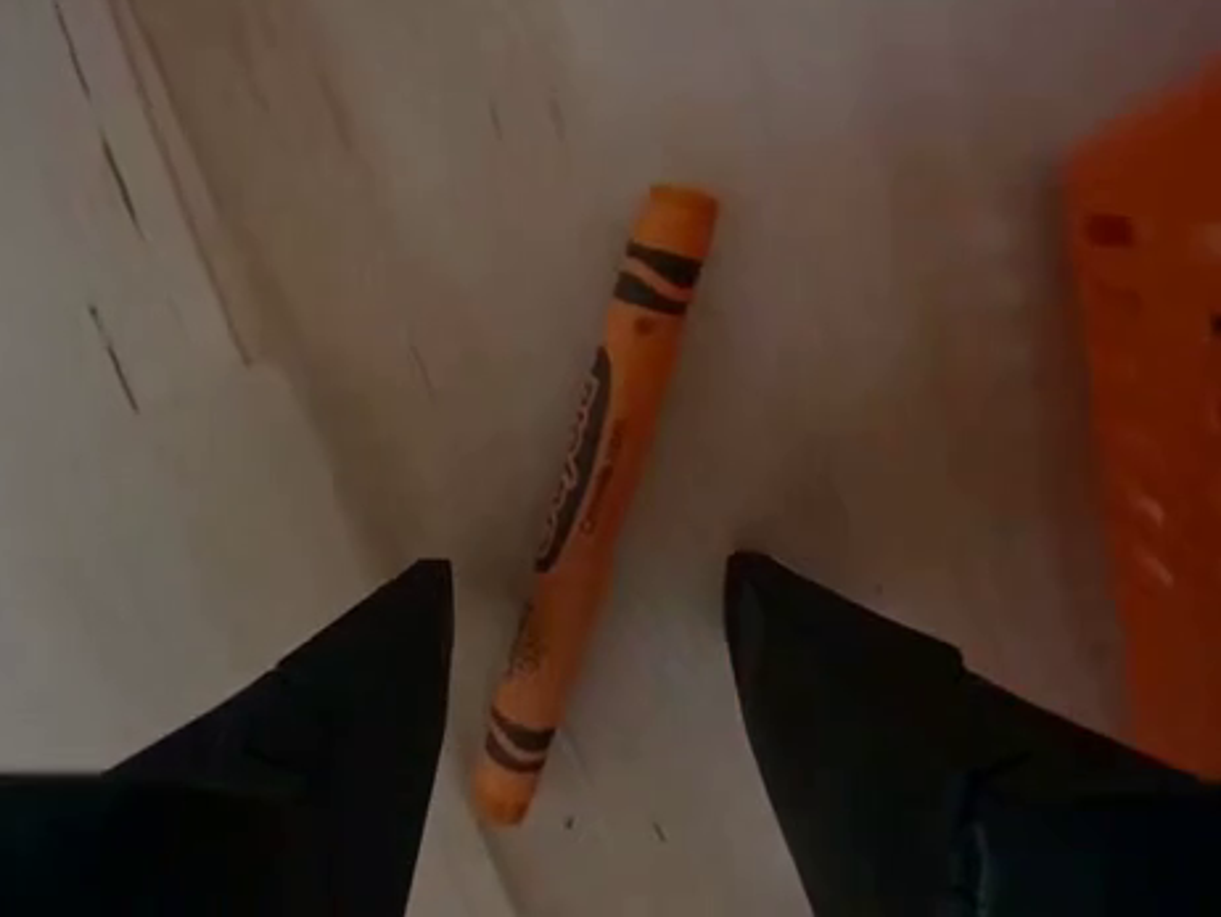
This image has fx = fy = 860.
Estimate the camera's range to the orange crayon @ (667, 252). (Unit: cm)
about 9.3 centimeters
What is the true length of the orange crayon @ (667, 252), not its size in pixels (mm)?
about 83 millimeters
